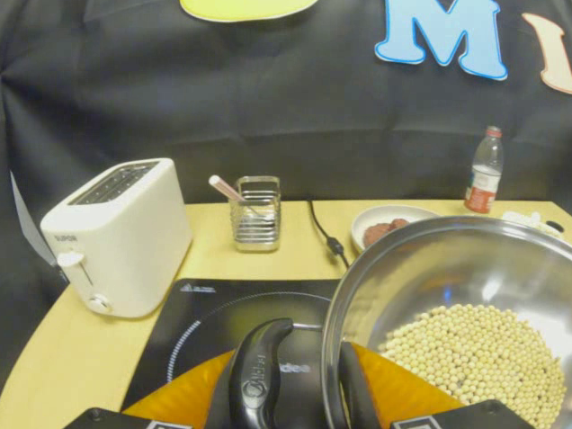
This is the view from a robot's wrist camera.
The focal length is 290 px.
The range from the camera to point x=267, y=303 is 29.4cm.
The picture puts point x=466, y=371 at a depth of 15.5cm.
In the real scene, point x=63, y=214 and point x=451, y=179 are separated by 76.4cm, point to point.
